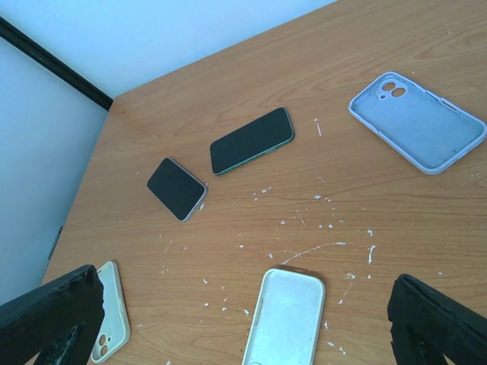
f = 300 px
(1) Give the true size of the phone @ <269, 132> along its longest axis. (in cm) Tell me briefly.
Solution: My estimate is 14.5 cm.
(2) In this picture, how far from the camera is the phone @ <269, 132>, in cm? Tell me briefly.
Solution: It's roughly 46.7 cm from the lens.
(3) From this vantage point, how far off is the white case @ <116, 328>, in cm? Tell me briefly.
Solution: I'd say 46.9 cm.
